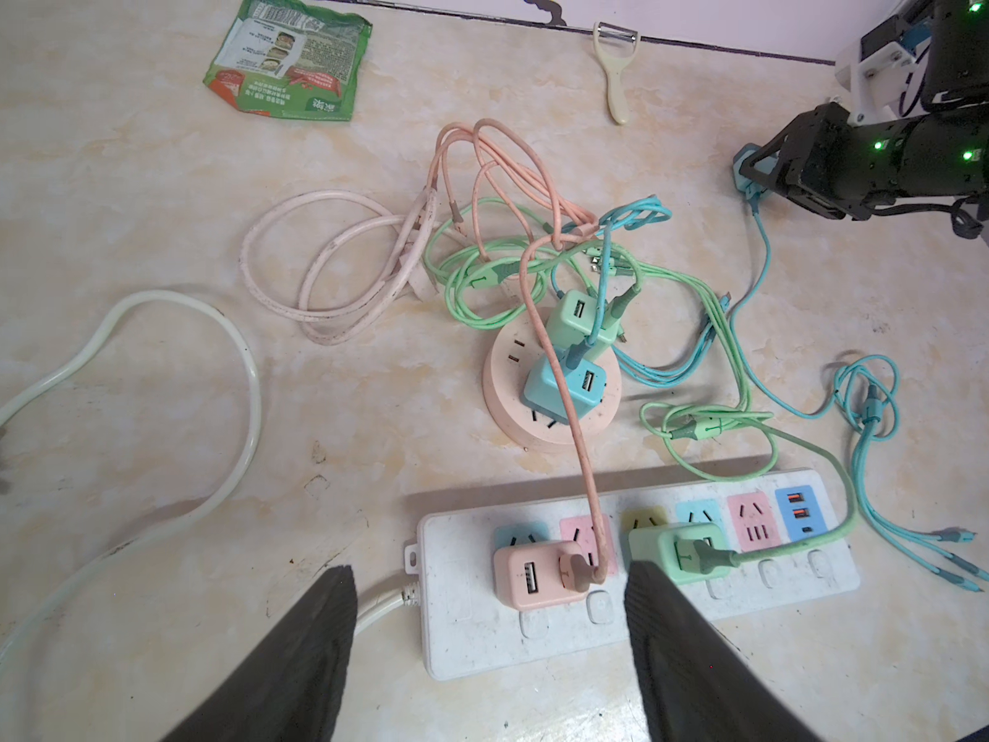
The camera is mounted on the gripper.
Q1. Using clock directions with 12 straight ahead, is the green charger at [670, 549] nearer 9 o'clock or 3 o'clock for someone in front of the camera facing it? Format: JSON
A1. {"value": "9 o'clock"}

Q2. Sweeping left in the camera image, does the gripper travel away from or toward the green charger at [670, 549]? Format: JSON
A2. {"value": "away from"}

